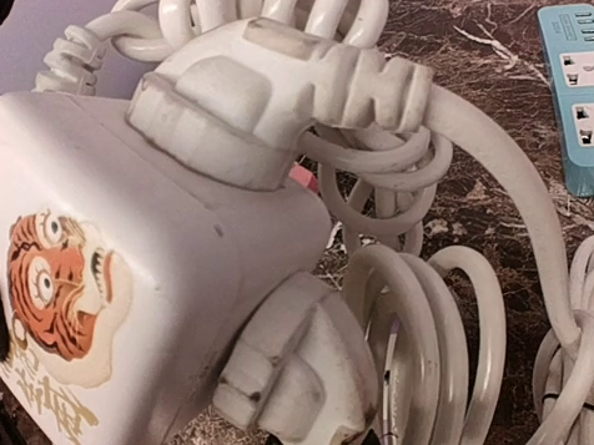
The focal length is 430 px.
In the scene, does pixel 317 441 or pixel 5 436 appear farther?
pixel 5 436

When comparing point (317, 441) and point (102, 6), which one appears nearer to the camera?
point (317, 441)

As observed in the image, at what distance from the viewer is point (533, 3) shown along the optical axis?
12.27 inches

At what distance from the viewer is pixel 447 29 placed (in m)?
0.345

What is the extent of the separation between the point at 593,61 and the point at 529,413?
0.223 meters

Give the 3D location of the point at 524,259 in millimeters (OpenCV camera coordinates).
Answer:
(131, 21, 221)

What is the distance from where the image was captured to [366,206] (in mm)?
137

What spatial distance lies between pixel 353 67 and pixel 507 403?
0.199 m

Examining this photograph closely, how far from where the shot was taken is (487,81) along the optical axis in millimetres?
296

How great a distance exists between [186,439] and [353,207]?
0.235m

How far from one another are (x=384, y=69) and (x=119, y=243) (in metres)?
0.048

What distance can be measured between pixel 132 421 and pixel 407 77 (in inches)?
2.73

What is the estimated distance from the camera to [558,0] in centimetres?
29.9

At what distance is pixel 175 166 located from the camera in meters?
0.067

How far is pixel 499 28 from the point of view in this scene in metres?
0.316

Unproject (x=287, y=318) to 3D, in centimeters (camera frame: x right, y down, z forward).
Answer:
(-0.2, 1.6, 6.9)

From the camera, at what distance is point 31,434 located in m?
0.364

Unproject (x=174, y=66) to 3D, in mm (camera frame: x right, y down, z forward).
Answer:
(-22, -28, 71)

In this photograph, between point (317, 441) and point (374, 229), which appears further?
point (374, 229)

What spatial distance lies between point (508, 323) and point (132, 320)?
0.213m

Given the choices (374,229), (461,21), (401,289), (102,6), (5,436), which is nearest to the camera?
(401,289)

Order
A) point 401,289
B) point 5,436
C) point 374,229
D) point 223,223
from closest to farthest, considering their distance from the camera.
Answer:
1. point 223,223
2. point 401,289
3. point 374,229
4. point 5,436

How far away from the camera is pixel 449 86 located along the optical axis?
1.024ft
